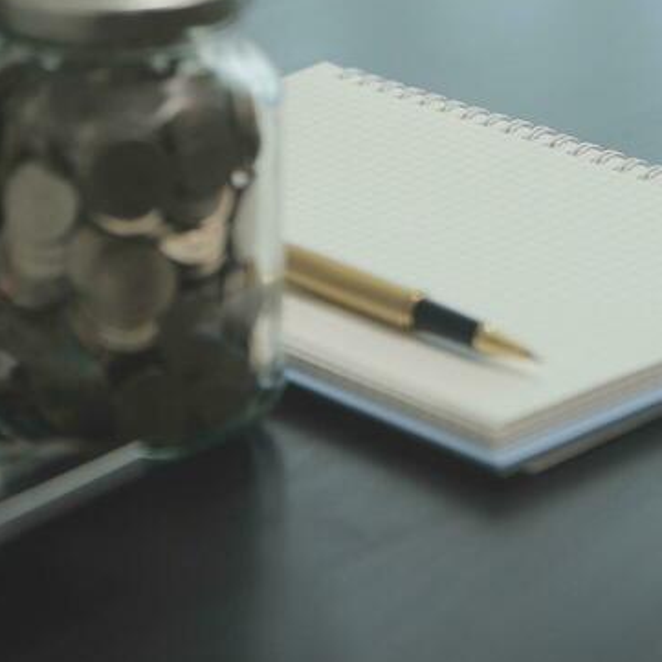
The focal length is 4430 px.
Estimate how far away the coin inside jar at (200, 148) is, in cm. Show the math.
Edges: (200, 107), (200, 202)
Physical span ≈ 2.3 cm
Span in pixels = 202 - 107 = 95 px
Depth = focal length × physical span / span in pixels = 4430 × 2.3 / 95 = 107.3 cm
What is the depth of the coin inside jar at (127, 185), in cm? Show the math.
Edges: (87, 180), (169, 180)
Physical span ≈ 2.0 cm
Span in pixels = 169 - 87 = 82 px
Depth = focal length × physical span / span in pixels = 4430 × 2.0 / 82 = 108.0 cm
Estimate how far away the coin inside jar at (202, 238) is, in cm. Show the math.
Edges: (160, 253), (234, 196)
Physical span ≈ 2.3 cm
Span in pixels = √((234 - 160)² + (253 - 196)²) = 93 px
Depth = focal length × physical span / span in pixels = 4430 × 2.3 / 93 = 109.6 cm
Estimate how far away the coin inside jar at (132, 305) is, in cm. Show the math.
Edges: (126, 243), (126, 354)
Physical span ≈ 2.7 cm
Span in pixels = 354 - 243 = 111 px
Depth = focal length × physical span / span in pixels = 4430 × 2.7 / 111 = 107.8 cm
